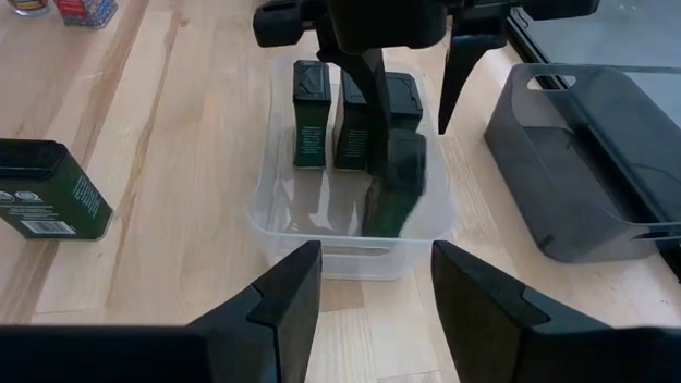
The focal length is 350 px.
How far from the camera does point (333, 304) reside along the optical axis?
0.893 feet

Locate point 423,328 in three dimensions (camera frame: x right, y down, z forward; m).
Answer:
(0.064, 0.105, 0.269)

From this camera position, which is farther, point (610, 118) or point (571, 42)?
point (571, 42)

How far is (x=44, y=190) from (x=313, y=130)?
0.193m

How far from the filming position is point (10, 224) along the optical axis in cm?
25.5

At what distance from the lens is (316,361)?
0.246 meters

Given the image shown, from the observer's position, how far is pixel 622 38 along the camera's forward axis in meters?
2.533

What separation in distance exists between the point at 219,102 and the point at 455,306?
0.368m

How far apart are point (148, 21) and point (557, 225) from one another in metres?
0.541

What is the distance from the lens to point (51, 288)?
0.254 m

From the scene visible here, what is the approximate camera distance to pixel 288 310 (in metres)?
0.065

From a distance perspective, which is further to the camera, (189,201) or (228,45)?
(228,45)

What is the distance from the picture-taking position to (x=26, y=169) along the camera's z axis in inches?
8.52

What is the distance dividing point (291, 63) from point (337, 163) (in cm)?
18.3

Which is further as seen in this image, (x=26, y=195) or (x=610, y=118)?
(x=610, y=118)

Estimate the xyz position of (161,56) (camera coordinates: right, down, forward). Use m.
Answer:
(-0.218, -0.165, 0.428)

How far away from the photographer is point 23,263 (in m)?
0.262

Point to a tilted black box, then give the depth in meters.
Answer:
(398, 181), 0.238 meters
